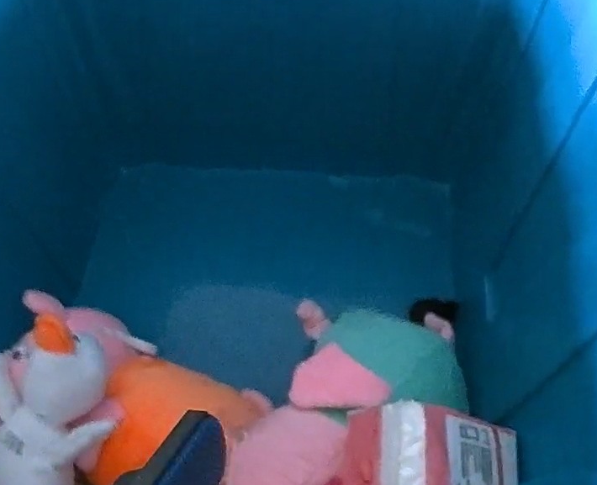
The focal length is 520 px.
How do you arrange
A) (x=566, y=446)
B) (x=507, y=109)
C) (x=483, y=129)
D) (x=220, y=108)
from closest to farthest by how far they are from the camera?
(x=566, y=446), (x=507, y=109), (x=483, y=129), (x=220, y=108)

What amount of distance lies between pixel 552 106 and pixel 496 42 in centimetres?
10.6

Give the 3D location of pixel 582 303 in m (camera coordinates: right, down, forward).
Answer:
(0.115, 0.025, 0.188)

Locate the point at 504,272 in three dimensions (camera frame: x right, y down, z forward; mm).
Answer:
(119, 17, 283)

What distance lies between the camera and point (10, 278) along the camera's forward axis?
1.027 ft

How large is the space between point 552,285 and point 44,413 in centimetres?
25.9

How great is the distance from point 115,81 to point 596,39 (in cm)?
34.3

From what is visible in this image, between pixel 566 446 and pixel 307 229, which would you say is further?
pixel 307 229

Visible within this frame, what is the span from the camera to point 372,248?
40.4 cm

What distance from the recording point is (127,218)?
0.433 metres

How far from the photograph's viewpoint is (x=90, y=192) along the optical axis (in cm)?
41.2

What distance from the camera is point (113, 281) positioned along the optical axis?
1.320 feet

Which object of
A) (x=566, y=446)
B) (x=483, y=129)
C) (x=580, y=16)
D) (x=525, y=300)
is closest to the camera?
(x=566, y=446)

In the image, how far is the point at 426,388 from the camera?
0.882ft

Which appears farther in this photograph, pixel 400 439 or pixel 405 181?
pixel 405 181

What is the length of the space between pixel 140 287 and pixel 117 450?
172 mm

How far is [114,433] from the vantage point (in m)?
0.246

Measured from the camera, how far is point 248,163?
447mm

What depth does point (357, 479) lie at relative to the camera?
0.696 feet

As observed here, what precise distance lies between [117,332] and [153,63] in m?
0.198

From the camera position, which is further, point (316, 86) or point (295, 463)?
point (316, 86)

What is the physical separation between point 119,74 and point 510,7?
0.292 m

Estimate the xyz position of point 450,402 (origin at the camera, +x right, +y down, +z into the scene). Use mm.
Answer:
(84, 91, 274)
